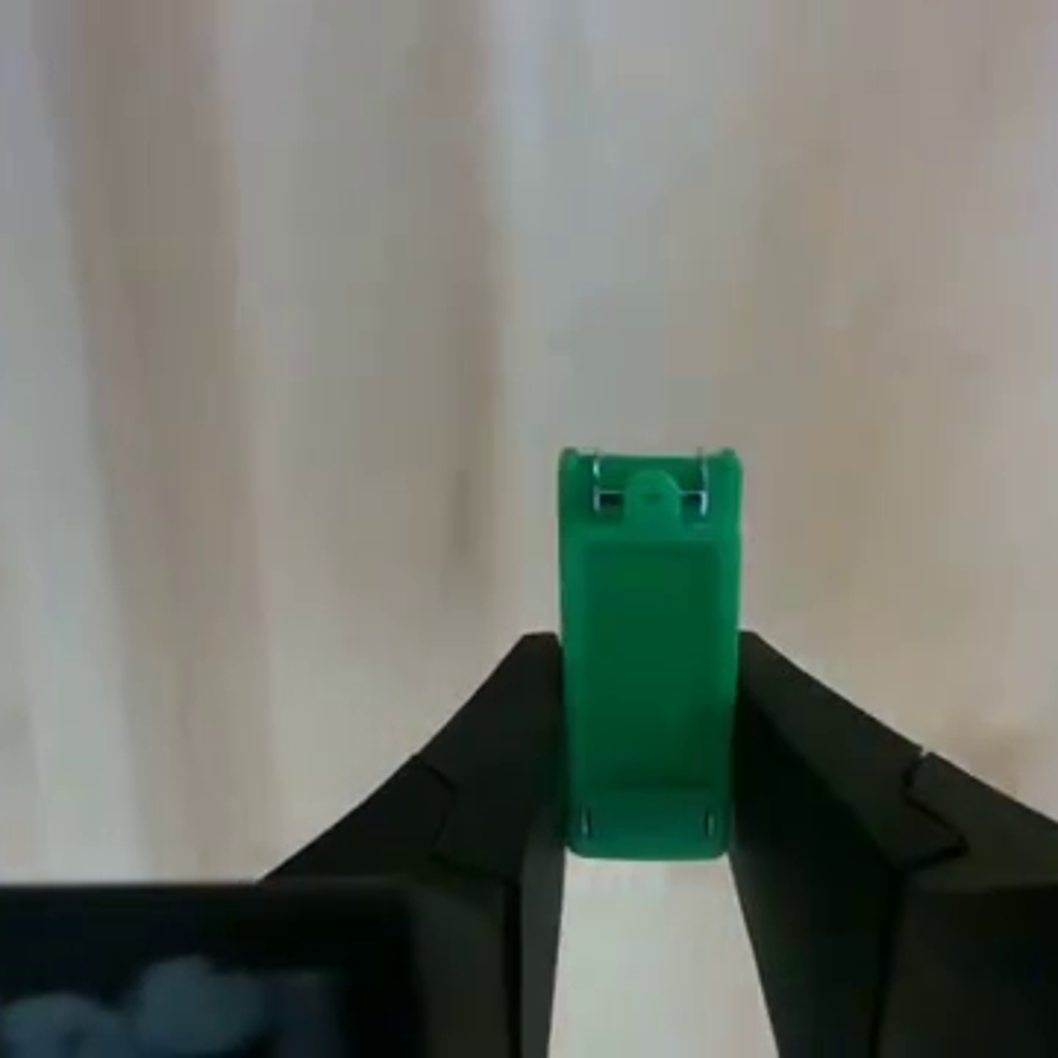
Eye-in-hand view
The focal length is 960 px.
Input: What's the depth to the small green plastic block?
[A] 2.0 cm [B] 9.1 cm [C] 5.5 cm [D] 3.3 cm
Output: B
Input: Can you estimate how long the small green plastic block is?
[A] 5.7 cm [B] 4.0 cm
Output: B
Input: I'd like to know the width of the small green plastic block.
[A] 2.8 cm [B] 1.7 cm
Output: B
